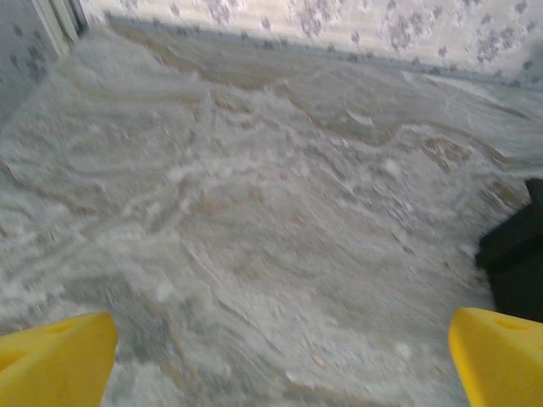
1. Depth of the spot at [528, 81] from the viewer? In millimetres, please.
450 millimetres
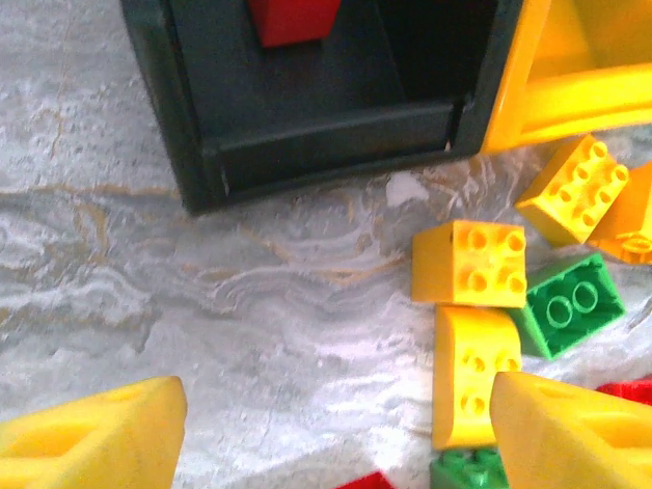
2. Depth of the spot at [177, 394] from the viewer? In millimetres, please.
90 millimetres
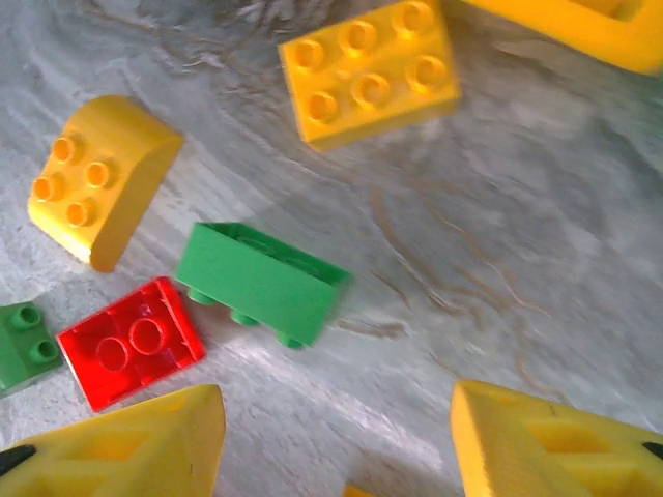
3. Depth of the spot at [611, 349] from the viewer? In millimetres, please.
129 millimetres
